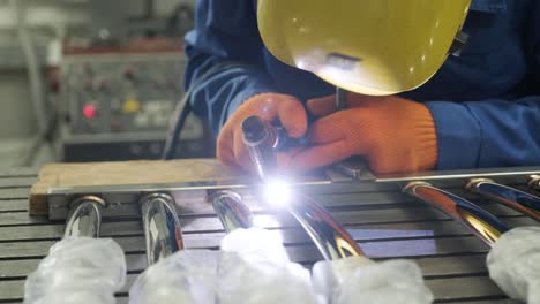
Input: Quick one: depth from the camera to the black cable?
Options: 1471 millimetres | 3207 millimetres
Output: 1471 millimetres
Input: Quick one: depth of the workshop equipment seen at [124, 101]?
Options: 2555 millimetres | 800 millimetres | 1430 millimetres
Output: 2555 millimetres
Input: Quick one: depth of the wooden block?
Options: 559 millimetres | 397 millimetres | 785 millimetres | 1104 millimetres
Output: 1104 millimetres
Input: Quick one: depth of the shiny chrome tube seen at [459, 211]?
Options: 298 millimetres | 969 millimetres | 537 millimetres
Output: 969 millimetres
